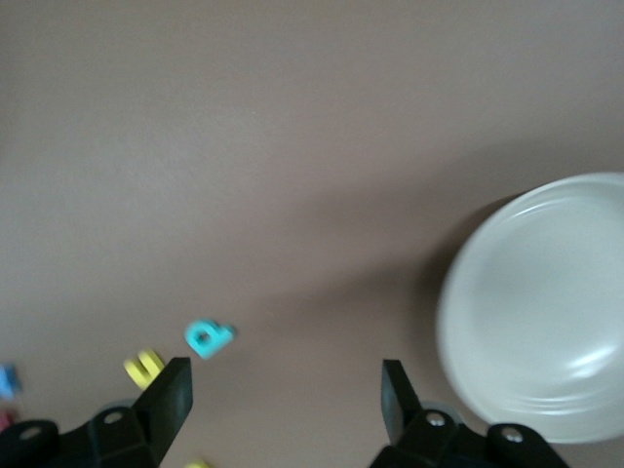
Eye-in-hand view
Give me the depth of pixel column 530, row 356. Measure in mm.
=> 290 mm
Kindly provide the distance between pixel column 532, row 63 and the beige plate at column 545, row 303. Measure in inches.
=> 6.9 in
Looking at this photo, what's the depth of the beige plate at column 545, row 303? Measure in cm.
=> 28.3 cm
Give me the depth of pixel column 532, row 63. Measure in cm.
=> 26.1 cm
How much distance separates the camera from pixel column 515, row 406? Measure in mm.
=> 293 mm
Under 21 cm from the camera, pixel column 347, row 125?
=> nope
